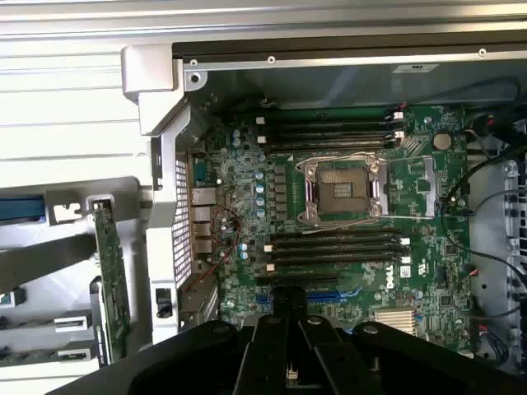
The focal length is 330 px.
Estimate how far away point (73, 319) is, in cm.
35.1
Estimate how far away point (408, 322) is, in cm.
35.7
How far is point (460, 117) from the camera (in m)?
0.358
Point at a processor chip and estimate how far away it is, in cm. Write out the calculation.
Pixel: (342, 188)
Edge pixels: (317, 191), (368, 189)
Span in the image = sqrt((368 - 317)**2 + (191 - 189)**2) = 51 px
Real span ~ 5.6 cm
Distance = focal length * real span / span in the image = 330 * 5.6 / 51 = 36.2 cm
